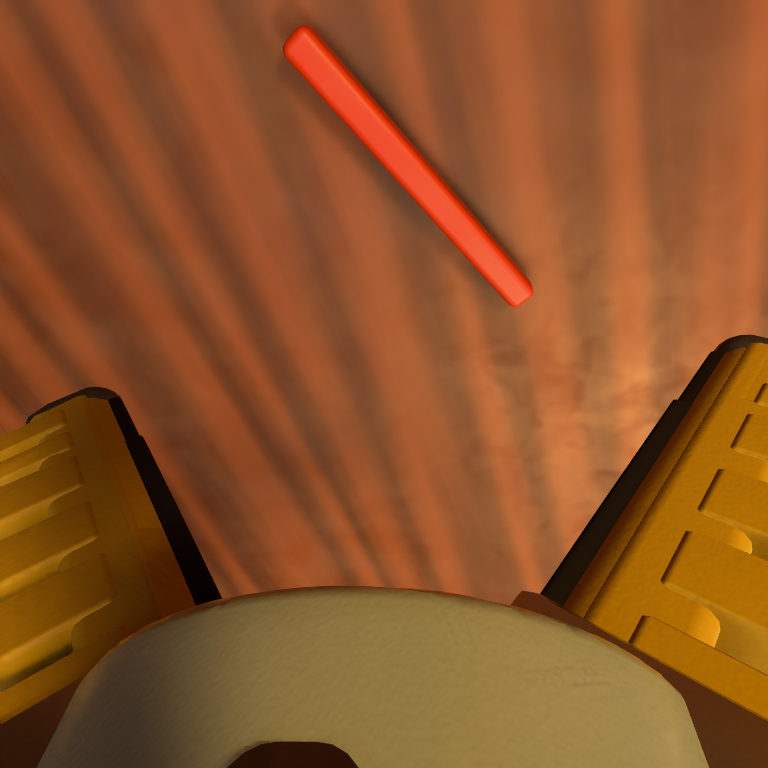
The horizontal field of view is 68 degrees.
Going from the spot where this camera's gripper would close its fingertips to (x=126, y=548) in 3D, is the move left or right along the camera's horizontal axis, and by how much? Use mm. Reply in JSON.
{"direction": "left", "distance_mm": 39}

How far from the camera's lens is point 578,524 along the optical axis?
0.37m

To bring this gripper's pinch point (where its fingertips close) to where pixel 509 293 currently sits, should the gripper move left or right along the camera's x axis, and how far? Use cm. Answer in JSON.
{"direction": "right", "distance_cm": 5.5}

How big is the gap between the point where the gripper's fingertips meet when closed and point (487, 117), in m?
0.17

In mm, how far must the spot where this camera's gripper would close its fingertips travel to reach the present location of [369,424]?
217

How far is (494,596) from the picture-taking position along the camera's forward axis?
0.42 metres

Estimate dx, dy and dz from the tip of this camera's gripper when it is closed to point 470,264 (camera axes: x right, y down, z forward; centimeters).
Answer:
(3.8, -6.6, 15.5)

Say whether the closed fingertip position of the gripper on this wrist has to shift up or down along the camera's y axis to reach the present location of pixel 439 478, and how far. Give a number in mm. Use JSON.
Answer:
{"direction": "down", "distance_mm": 51}

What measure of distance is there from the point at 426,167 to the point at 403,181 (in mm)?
11

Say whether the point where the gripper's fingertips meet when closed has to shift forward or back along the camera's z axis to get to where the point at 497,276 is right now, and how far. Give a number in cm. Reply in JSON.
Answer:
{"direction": "forward", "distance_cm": 14.3}

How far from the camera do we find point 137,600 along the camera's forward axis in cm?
6.9

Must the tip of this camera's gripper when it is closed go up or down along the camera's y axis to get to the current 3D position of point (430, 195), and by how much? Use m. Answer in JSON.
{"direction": "up", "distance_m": 0.089}

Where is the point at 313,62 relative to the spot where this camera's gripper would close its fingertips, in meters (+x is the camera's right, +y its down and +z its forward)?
(-0.031, -0.131, 0.097)

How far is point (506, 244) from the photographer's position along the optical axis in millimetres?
266

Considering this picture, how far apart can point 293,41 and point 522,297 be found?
0.470 ft

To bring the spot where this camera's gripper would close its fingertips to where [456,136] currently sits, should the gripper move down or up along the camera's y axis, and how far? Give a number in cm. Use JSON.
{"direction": "up", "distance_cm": 11.4}

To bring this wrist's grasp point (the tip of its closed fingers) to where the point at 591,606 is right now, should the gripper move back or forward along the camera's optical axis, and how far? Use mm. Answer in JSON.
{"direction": "back", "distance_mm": 57}

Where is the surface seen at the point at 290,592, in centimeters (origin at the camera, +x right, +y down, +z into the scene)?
(-0.8, 1.7, 4.6)

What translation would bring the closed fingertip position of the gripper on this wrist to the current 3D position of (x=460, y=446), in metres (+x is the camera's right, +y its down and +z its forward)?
(0.042, 0.029, 0.222)
